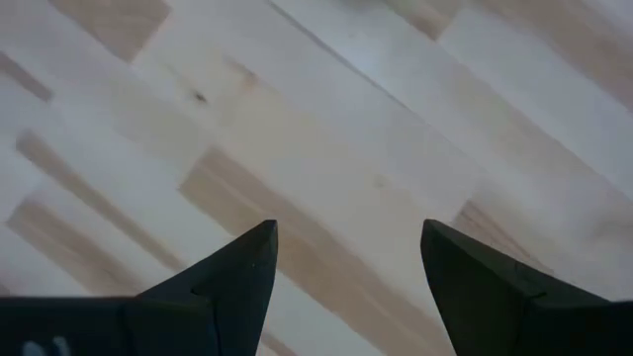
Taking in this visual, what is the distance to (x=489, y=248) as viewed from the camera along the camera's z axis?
0.268ft

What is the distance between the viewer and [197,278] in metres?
0.065

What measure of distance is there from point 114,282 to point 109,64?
0.469ft

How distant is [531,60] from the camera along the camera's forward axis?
20.7 cm

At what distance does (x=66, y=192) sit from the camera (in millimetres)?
209

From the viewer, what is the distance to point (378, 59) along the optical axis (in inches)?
8.17

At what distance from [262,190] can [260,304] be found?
0.424 ft

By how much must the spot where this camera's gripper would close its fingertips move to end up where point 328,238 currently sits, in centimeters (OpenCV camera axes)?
(-0.5, 1.9, 9.9)

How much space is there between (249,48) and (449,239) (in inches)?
6.99

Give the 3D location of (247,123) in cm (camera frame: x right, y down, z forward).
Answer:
(-4.7, -3.7, 20.8)

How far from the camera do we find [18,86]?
0.208 meters

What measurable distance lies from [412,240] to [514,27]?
15.4 centimetres

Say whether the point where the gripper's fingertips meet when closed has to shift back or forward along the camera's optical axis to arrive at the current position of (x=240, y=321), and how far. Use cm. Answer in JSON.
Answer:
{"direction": "back", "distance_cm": 4.0}

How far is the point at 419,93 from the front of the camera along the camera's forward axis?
20.8cm

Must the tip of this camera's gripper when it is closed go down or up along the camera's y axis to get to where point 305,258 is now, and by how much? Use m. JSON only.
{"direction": "down", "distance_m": 0.032}

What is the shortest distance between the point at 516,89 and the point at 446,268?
17.4 cm

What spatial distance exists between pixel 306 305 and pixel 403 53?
0.175 metres

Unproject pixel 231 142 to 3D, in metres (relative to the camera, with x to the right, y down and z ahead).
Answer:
(-0.057, -0.024, 0.208)

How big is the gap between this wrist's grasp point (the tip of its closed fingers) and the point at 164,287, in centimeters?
6.3

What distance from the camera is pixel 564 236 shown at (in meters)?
0.208

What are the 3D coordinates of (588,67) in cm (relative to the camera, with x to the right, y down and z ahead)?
(17.5, -7.3, 20.7)

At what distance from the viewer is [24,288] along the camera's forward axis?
0.209m
